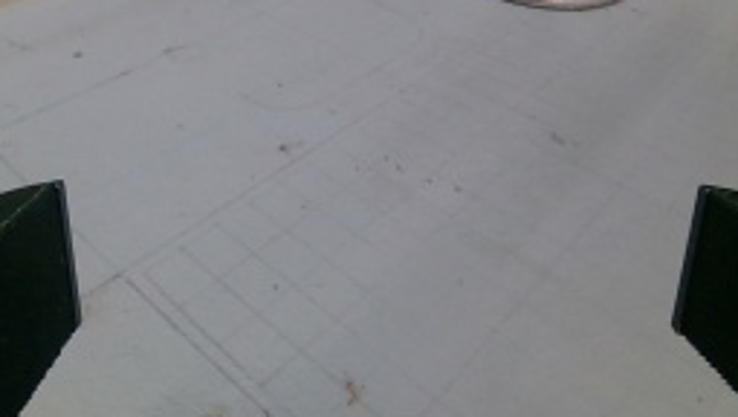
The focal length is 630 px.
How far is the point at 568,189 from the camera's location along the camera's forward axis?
12.54 inches

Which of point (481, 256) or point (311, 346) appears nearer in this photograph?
point (311, 346)

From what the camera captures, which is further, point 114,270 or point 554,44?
point 554,44

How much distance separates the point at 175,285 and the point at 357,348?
7.7cm

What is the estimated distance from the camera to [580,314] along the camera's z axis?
0.262 meters

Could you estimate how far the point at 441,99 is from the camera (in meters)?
0.367

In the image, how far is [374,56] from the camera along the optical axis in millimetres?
398

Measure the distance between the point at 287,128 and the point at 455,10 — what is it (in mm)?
193

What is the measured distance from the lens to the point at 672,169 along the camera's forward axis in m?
0.341

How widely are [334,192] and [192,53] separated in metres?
0.152

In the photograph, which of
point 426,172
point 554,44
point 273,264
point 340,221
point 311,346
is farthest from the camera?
point 554,44

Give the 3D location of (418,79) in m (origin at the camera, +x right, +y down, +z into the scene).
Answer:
(0.029, -0.078, 0.381)

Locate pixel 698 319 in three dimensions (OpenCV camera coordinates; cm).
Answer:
(4.3, 1.5, 8.8)

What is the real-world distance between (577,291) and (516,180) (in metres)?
0.070

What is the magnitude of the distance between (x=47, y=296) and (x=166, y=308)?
164 mm

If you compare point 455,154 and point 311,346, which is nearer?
point 311,346

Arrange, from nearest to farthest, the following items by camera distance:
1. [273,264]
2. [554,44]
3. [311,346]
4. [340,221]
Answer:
[311,346] → [273,264] → [340,221] → [554,44]

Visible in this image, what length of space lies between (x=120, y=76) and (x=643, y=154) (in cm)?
29.6

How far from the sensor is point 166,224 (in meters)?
0.273

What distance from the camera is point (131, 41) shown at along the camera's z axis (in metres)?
0.385

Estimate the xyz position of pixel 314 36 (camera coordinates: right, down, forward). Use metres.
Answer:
(-0.037, -0.114, 0.410)

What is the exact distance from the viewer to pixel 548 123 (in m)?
0.361

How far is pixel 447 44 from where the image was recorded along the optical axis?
16.41 inches
